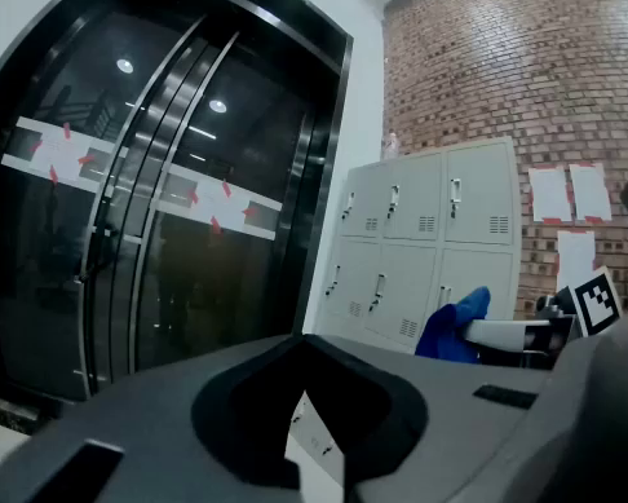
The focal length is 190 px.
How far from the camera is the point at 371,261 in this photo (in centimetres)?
94.3

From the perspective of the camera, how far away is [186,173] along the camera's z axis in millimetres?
788

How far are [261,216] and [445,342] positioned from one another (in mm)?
1034

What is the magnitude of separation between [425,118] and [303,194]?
45.79 inches

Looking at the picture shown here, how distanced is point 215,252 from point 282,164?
65.5 centimetres

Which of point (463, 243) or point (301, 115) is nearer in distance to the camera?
point (463, 243)

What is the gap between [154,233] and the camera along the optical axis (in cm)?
72.6

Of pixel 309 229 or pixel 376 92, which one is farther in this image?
pixel 376 92

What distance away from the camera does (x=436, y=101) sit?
3.736 ft

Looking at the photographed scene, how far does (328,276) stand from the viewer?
1138mm

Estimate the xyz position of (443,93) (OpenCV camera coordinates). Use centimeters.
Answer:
(103.9, -120.9, 108.7)

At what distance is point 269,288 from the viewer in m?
1.125

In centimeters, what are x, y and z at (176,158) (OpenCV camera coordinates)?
(-65.7, -43.4, 74.4)

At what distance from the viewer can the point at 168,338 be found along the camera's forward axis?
786mm

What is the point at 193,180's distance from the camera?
0.812m

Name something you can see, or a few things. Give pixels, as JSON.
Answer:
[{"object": "brick wall", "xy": [500, 73]}]

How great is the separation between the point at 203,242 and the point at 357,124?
129.3 centimetres

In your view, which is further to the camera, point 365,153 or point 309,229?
point 365,153
